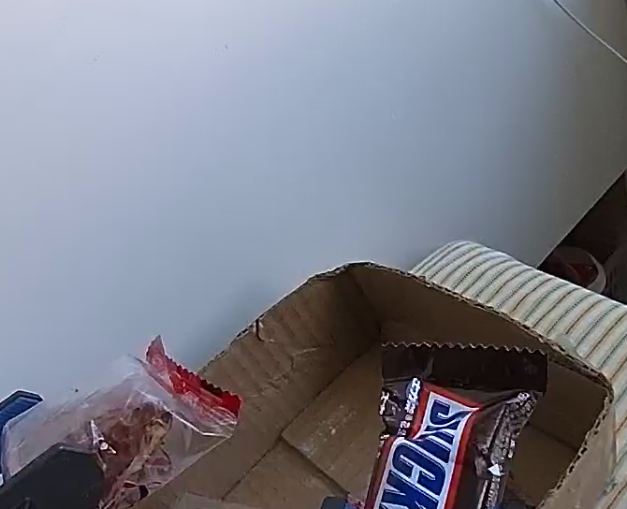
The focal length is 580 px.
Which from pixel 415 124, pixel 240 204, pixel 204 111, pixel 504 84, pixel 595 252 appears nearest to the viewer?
pixel 204 111

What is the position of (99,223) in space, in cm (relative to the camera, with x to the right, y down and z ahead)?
(-10.6, -1.9, 27.2)

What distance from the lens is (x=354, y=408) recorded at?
0.948ft

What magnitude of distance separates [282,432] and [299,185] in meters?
0.14

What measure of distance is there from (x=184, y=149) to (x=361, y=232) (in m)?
0.14

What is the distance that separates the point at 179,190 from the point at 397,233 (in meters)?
0.16

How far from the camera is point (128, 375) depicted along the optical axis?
0.489ft

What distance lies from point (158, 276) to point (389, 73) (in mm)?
186

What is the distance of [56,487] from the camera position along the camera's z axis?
11.8 centimetres

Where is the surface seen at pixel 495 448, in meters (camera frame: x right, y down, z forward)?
(0.037, 0.040, 0.109)

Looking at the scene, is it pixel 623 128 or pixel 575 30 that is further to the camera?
pixel 623 128

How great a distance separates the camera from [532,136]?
0.45 meters

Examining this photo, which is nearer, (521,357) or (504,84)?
(521,357)

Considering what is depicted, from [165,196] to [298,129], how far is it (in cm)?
8.6

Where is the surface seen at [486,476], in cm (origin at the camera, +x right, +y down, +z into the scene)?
(3.4, 4.4, 10.6)

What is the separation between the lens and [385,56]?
1.136ft

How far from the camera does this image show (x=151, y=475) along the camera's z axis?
143 mm

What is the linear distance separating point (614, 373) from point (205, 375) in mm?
198

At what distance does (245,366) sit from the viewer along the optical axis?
285 mm

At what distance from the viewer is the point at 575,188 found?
1.682 feet

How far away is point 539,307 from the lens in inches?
11.56

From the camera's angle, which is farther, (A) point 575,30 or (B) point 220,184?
(A) point 575,30

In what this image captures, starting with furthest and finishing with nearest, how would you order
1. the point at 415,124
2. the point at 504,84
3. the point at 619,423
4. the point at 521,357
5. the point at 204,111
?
the point at 504,84
the point at 415,124
the point at 204,111
the point at 619,423
the point at 521,357
